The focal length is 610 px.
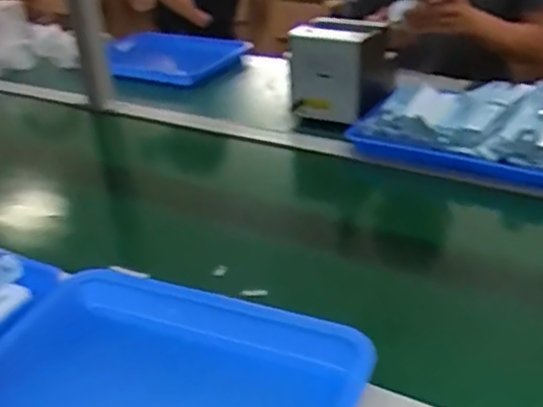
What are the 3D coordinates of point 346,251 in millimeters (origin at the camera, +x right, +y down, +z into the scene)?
(153, 99, 1259)

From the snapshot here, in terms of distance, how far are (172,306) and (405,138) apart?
461 millimetres

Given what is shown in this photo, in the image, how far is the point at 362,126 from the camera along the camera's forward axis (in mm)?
923

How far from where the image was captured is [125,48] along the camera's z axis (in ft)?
4.405

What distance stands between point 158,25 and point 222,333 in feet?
4.298

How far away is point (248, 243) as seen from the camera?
116.3cm

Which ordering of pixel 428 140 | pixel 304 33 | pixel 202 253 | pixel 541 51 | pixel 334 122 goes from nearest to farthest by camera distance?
1. pixel 428 140
2. pixel 304 33
3. pixel 334 122
4. pixel 202 253
5. pixel 541 51

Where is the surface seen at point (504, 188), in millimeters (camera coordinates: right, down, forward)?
(334, -21, 877)

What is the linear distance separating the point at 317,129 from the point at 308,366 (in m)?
0.591

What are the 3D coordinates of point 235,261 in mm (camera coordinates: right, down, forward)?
(-70, 113, 1206)

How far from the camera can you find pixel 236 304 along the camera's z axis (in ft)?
1.927

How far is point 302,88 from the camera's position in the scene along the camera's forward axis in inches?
41.46

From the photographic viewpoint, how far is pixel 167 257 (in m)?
1.208

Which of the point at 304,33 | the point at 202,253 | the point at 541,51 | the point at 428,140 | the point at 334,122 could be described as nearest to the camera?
the point at 428,140

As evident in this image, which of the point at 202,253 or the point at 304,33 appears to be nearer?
the point at 304,33

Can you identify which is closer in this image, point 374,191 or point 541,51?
point 374,191

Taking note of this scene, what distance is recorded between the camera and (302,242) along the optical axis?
3.913 ft

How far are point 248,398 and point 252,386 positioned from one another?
0.038 feet

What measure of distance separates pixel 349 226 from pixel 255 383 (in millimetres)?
659

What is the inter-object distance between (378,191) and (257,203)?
0.231 meters

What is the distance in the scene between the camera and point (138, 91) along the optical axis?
1.360 metres

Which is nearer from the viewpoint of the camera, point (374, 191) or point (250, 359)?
point (250, 359)

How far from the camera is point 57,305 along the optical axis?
2.037ft
